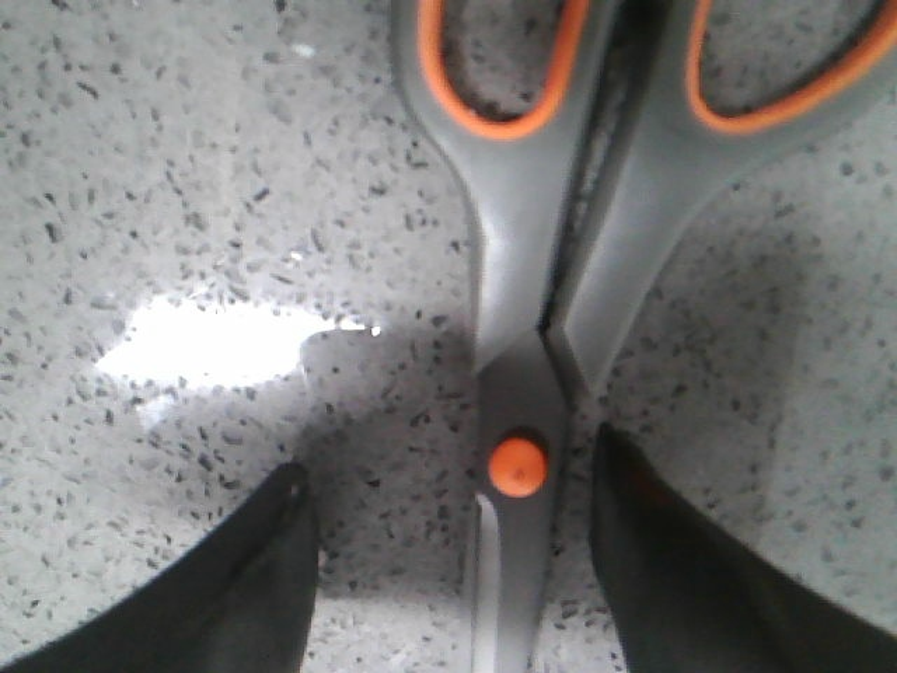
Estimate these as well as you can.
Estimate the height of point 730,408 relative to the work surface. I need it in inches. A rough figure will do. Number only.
0
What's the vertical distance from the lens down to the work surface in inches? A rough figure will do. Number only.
5
